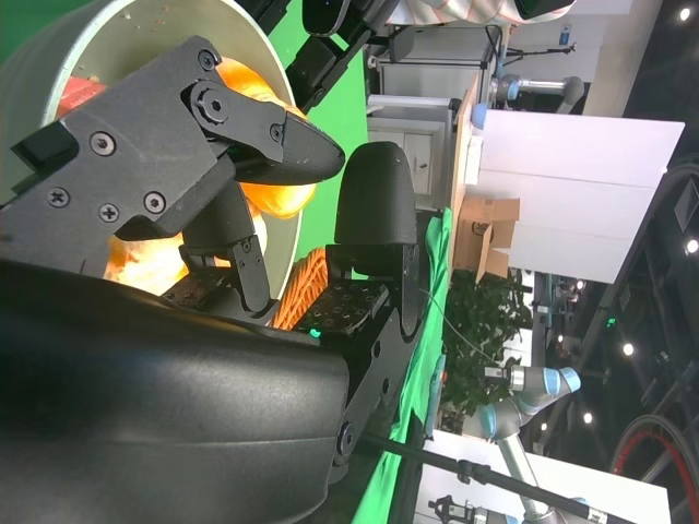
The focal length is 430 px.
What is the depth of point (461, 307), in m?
4.412
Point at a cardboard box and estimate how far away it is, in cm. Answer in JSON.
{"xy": [486, 218], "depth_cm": 235.2}
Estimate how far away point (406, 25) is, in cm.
95.1
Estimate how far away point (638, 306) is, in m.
4.903
